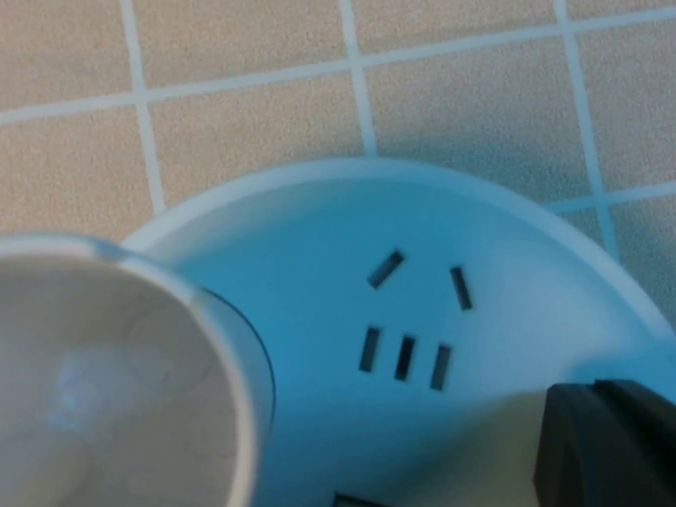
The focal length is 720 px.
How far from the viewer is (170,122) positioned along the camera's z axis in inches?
5.82

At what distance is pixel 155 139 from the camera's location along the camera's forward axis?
5.81 inches

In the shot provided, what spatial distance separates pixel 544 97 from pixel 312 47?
49 mm

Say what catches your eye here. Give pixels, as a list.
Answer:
- sockets (402, 355)
- pen-holder cup (38, 392)

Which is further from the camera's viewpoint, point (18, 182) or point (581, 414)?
point (18, 182)

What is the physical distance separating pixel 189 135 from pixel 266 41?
25 mm

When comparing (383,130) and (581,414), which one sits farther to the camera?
(383,130)

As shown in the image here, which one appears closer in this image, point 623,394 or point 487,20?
point 623,394

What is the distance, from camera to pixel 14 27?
15.1cm

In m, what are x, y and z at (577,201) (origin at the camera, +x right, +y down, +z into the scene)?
(0.049, -0.011, 0.151)

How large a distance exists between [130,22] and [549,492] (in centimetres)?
11.9

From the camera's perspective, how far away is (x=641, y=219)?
152 millimetres

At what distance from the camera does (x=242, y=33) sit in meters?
0.149

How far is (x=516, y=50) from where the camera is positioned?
15.2 cm

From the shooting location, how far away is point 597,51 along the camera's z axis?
0.501ft

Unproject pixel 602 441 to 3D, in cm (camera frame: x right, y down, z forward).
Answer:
(3.6, 2.6, 9.9)

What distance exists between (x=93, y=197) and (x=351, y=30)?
0.063 m

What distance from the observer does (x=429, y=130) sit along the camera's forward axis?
0.494ft
